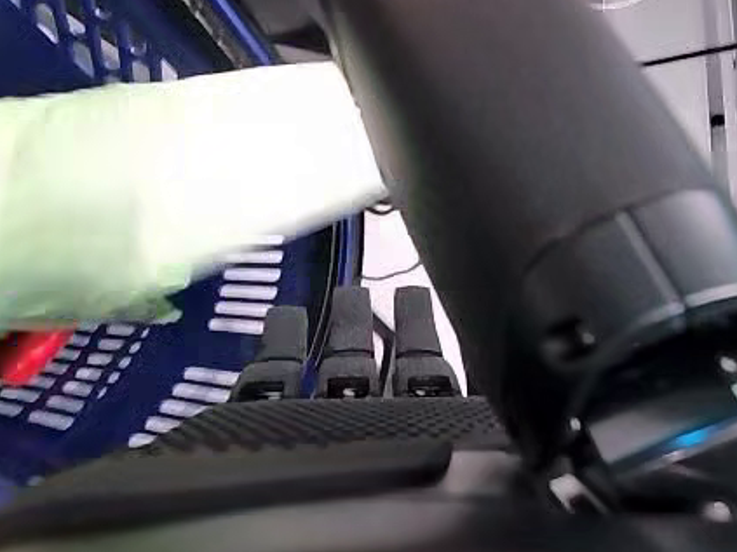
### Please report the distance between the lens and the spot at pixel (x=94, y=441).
About 15.2 inches from the camera.

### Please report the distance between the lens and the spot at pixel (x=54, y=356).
About 17.8 inches from the camera.

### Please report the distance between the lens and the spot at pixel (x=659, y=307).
About 1.9 inches from the camera.

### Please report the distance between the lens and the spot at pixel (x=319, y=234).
About 15.9 inches from the camera.

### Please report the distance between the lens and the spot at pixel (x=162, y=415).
About 15.4 inches from the camera.

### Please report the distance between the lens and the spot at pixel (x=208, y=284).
About 17.1 inches from the camera.

